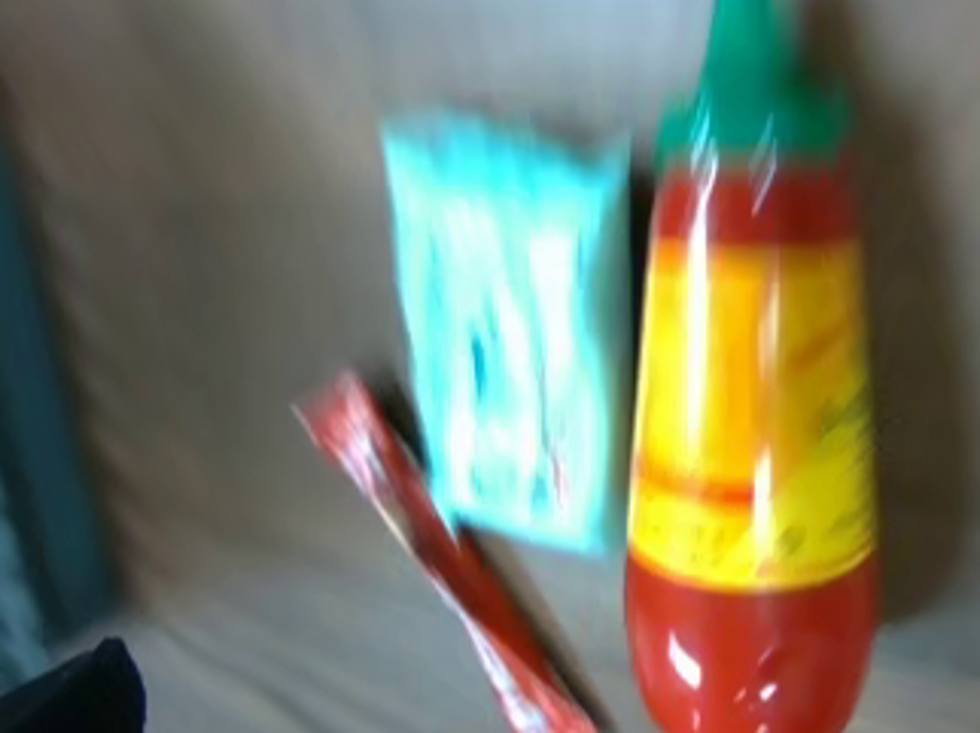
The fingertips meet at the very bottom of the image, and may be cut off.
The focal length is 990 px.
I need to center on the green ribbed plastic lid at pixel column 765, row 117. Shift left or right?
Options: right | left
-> right
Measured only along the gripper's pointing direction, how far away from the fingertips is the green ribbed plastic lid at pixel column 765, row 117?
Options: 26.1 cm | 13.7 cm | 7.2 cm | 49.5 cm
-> 13.7 cm
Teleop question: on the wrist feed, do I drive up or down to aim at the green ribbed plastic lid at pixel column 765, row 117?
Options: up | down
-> up
